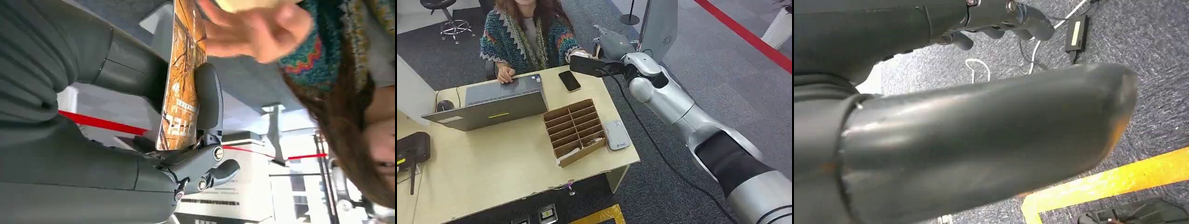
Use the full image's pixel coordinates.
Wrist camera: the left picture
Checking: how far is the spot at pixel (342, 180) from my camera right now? around 5.0 feet
